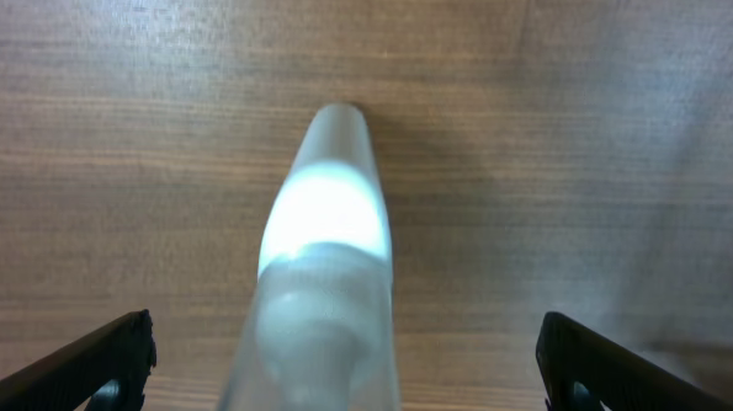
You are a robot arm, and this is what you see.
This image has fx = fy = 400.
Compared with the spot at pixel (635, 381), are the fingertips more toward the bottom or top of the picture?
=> top
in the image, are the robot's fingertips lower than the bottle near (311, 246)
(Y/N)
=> Y
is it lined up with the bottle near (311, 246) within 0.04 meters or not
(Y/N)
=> Y
